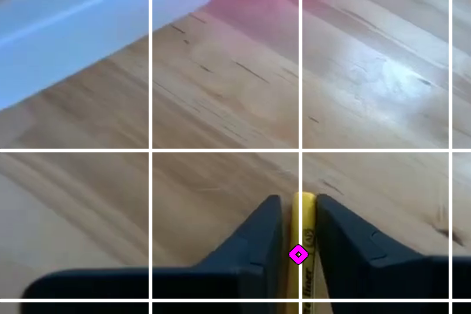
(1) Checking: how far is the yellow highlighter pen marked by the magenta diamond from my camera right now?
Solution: Roughly 9.7 centimetres.
